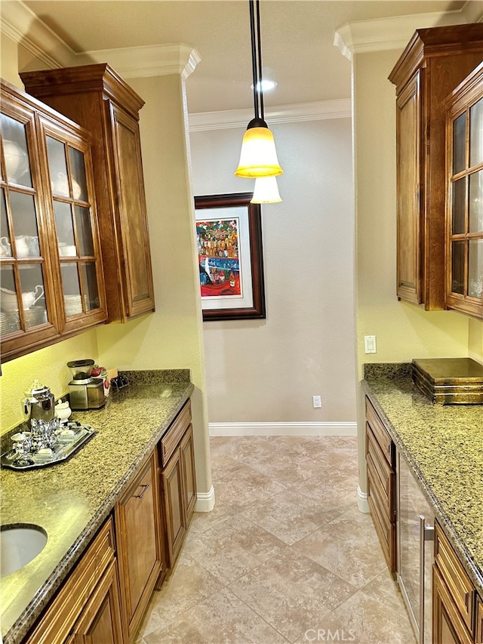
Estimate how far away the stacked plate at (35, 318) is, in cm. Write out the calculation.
Edges: (24, 317), (47, 317)
Physical size ≈ 8.5 cm
Apparent size = 47 - 24 = 23 px
Focal length ≈ 440 px
Distance from the camera = focal length * physical size / apparent size = 440 * 8.5 / 23 = 162.6 cm
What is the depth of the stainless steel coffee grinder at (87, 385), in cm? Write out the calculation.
Edges: (86, 358), (86, 410)
Physical size ≈ 26.9 cm
Apparent size = 410 - 358 = 52 px
Distance from the camera = focal length * physical size / apparent size = 440 * 26.9 / 52 = 227.6 cm
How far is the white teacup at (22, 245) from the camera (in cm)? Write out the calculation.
Edges: (20, 235), (23, 257)
Physical size ≈ 8.2 cm
Apparent size = sqrt((23 - 20)^2 + (257 - 235)^2) = 22 px
Distance from the camera = focal length * physical size / apparent size = 440 * 8.2 / 22 = 164.0 cm
